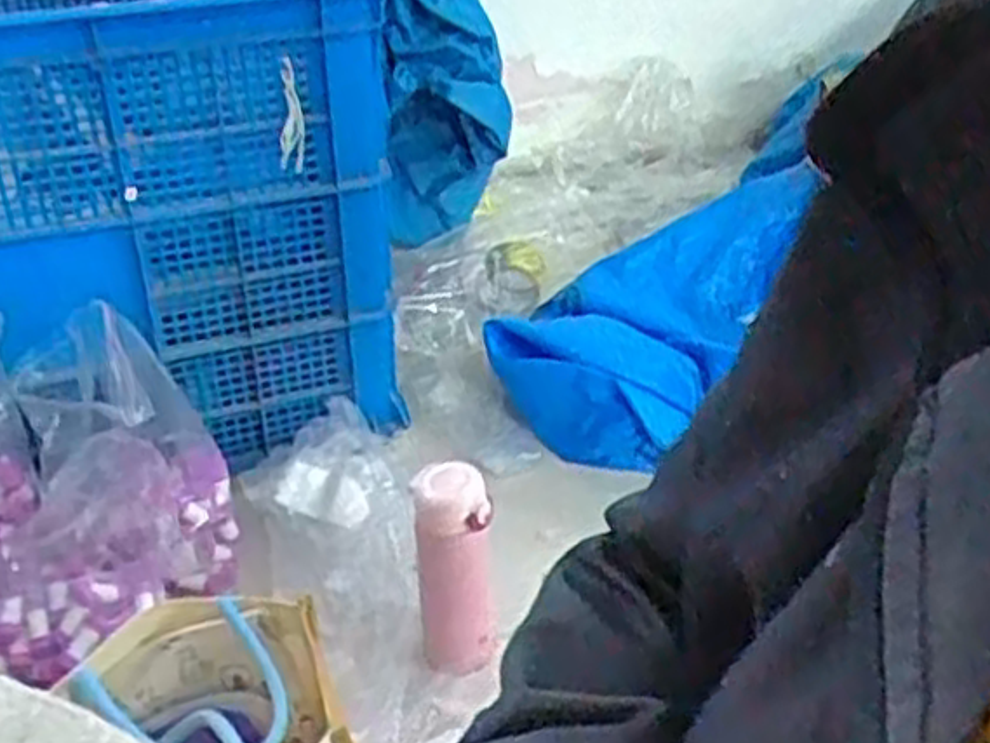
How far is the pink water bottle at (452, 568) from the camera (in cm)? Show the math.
Edge pixels: (450, 460), (463, 675)
True size ≈ 19.2 cm
Apparent size = √((463 - 450)² + (675 - 460)²) = 215 px
Focal length ≈ 1120 px
Depth = focal length · true size / apparent size = 1120 · 19.2 / 215 = 100.0 cm
